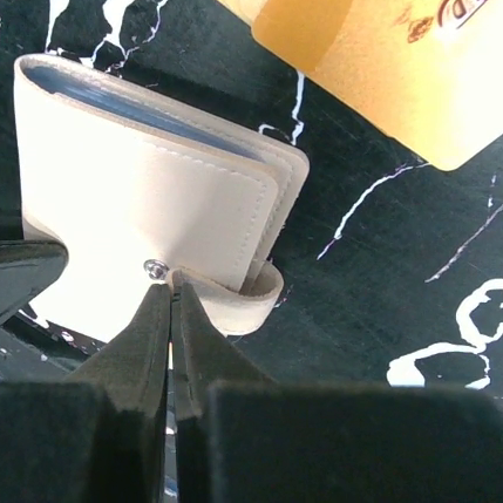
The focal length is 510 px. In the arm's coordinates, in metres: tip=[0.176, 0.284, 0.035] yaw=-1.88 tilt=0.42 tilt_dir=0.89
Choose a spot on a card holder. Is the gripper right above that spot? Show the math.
Card holder: at (161, 189)
Spot straight below the gripper: (181, 274)
Offset right in the image ~ -0.007 m
Offset up in the image ~ 0.030 m
Image right, in the arm's axes = (cos(yaw), sin(yaw)) = (cos(-1.88), sin(-1.88)) = (-0.304, -0.953)
Image up, in the arm's axes = (-sin(yaw), cos(yaw)) = (0.953, -0.304)
Move = offset right * image right + offset up * image up = -0.007 * (-0.304, -0.953) + 0.030 * (0.953, -0.304) = (0.031, -0.002) m
Target = tip + move = (0.176, 0.284) + (0.031, -0.002) = (0.207, 0.282) m
Distance to move = sqrt(0.031**2 + (-0.002)**2) = 0.031 m
Lined up (within 0.02 m)? 0.031 >= 0.02, so no
